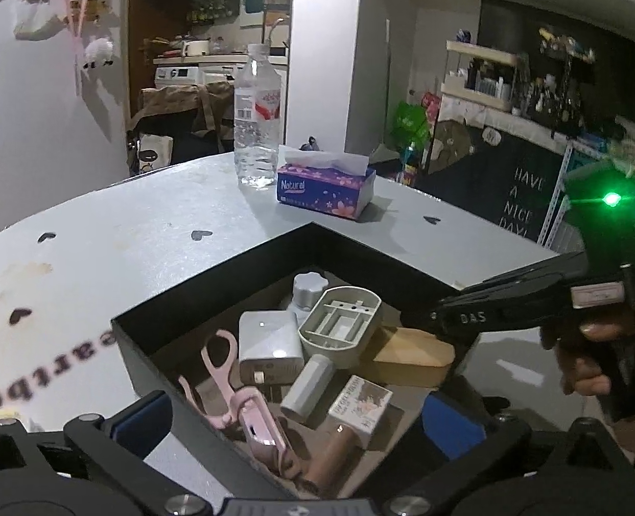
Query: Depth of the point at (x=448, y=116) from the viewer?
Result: 154.2 cm
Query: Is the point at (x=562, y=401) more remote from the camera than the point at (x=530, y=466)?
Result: Yes
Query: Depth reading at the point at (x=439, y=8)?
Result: 167.2 cm
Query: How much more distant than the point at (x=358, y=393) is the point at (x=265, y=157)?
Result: 33.7 cm
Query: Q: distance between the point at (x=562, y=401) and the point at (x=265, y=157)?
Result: 50.5 cm
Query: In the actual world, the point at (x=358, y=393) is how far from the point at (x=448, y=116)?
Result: 159.3 cm
